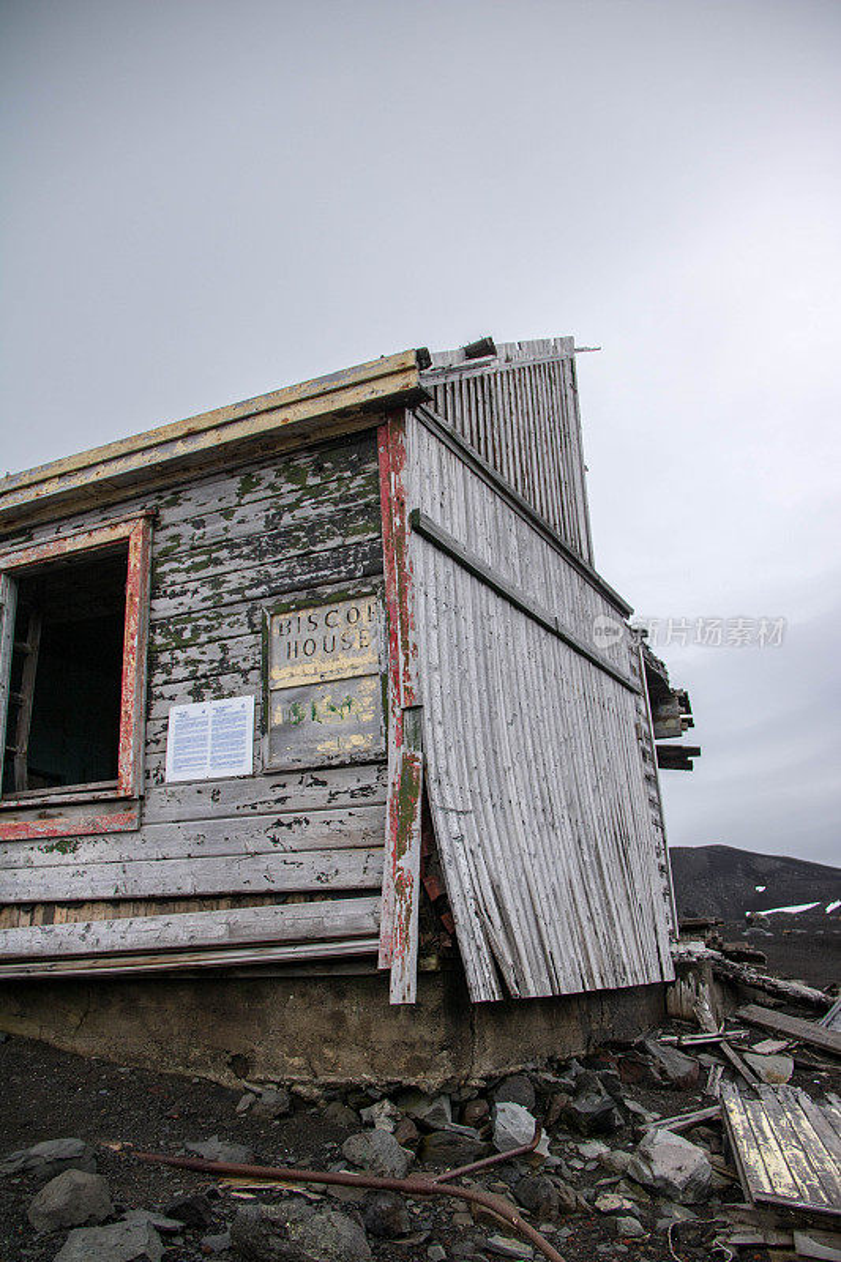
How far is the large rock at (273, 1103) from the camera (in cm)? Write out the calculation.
Opposite edges: (252, 1106), (291, 1106)
Real size ~ 21.8 cm
Apparent size = 291 - 252 = 39 px
Focal length ~ 890 px
Depth = focal length * real size / apparent size = 890 * 21.8 / 39 = 497.5 cm
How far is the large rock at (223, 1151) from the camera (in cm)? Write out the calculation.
Opposite edges: (184, 1145), (253, 1152)
Real size ~ 34.4 cm
Apparent size = sqrt((253 - 184)**2 + (1152 - 1145)**2) = 69 px
Depth = focal length * real size / apparent size = 890 * 34.4 / 69 = 443.7 cm
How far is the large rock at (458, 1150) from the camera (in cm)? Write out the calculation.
Opposite edges: (420, 1162), (488, 1144)
Real size ~ 35.8 cm
Apparent size = sqrt((488 - 420)**2 + (1162 - 1144)**2) = 70 px
Depth = focal length * real size / apparent size = 890 * 35.8 / 70 = 455.2 cm
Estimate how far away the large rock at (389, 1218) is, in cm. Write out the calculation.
Opposite edges: (362, 1215), (409, 1215)
Real size ~ 19.2 cm
Apparent size = 409 - 362 = 47 px
Depth = focal length * real size / apparent size = 890 * 19.2 / 47 = 363.6 cm
